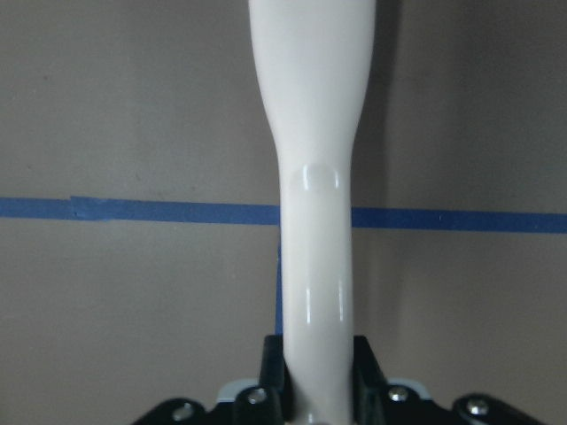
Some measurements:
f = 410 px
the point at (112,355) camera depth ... 213 millimetres.
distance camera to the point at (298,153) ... 130 millimetres.
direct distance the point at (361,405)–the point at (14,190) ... 175 millimetres.
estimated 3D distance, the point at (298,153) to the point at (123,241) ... 109 millimetres.
